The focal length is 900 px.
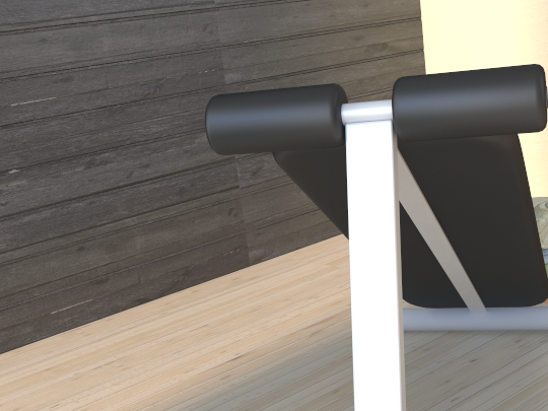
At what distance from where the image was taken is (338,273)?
2.95 metres

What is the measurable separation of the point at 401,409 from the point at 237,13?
2143 millimetres

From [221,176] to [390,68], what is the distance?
0.93m

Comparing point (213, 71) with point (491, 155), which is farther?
point (213, 71)

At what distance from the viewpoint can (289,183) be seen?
3.26m

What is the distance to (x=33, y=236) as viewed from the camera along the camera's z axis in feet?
8.57

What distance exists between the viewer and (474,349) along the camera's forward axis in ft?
7.14

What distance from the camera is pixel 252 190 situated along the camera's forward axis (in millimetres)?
3144

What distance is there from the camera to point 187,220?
2.97m

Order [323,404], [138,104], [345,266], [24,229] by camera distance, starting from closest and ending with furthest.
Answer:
1. [323,404]
2. [24,229]
3. [138,104]
4. [345,266]

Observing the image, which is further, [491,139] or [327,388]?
[327,388]

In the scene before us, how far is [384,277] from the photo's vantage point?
3.73 feet

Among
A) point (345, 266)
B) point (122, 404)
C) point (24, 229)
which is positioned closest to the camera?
point (122, 404)

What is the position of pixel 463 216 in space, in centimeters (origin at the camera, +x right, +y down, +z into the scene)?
(32, 2, 152)

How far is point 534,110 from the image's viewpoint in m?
1.06

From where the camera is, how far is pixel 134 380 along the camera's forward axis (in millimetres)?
2253

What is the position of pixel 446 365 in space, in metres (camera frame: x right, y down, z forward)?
(0.40, 0.38, 2.10)

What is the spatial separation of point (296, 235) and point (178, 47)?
2.74 ft

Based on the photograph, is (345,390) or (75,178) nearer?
(345,390)

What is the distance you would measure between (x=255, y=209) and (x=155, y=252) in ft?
1.42

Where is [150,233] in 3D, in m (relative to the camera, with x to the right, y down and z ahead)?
(-0.39, 0.09, 2.88)

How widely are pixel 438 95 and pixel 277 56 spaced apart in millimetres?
2122

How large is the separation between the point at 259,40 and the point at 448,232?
5.46 ft
